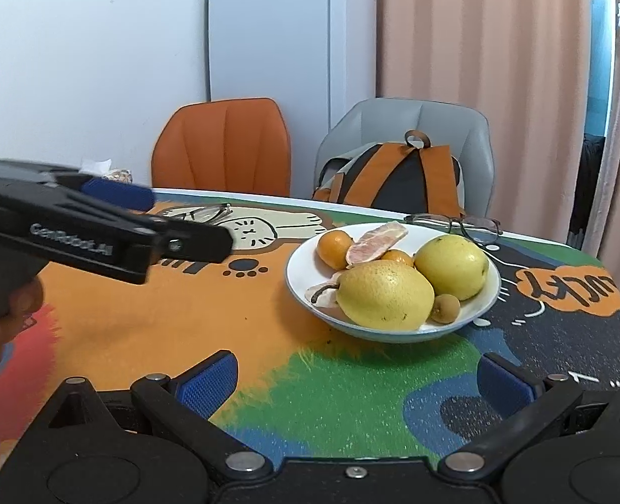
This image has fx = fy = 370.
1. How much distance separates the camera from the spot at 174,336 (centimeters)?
~32.7 centimeters.
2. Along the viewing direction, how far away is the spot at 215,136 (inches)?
~46.8 inches.
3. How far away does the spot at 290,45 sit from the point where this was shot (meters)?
~1.095 meters.
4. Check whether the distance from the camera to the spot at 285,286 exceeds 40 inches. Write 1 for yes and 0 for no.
0
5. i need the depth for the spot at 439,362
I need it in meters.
~0.279 meters.
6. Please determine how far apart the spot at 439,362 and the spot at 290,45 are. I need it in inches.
~44.6 inches.
